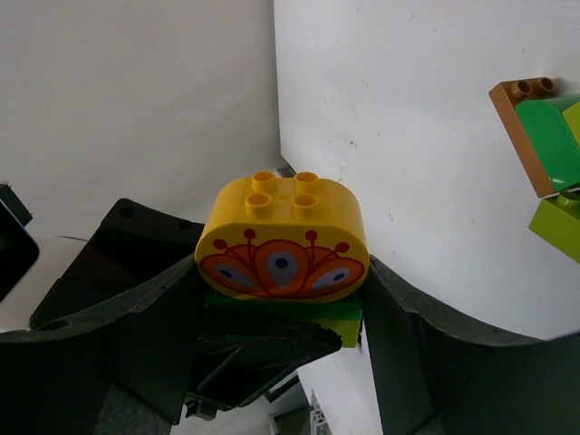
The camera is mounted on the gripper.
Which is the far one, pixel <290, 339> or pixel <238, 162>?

Pixel <238, 162>

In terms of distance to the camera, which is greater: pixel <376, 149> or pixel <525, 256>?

Pixel <376, 149>

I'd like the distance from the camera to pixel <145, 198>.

Approx. 705 mm

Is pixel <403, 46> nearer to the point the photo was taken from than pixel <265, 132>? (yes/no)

Yes

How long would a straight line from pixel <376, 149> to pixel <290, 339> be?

Approx. 279 mm

